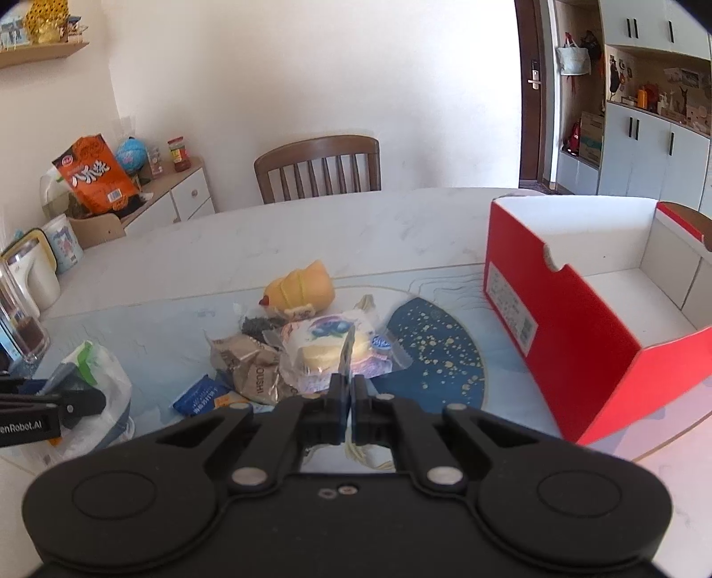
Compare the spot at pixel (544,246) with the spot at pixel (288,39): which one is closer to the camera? the spot at pixel (544,246)
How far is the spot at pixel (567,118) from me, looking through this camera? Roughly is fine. 2.08 m
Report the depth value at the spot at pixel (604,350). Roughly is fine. 0.15 m
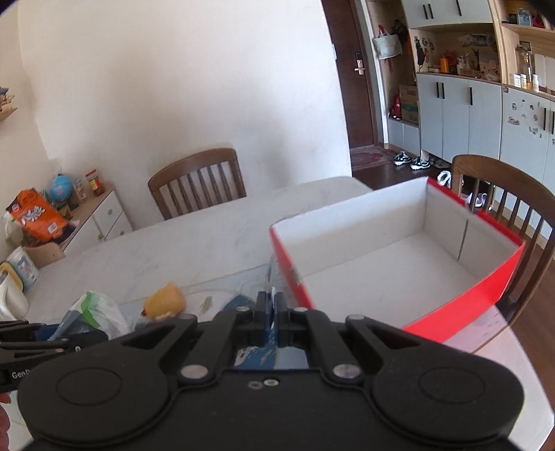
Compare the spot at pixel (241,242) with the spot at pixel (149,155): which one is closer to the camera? the spot at pixel (241,242)
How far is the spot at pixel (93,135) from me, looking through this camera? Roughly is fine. 1.01 m
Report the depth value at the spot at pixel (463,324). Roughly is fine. 0.24 m
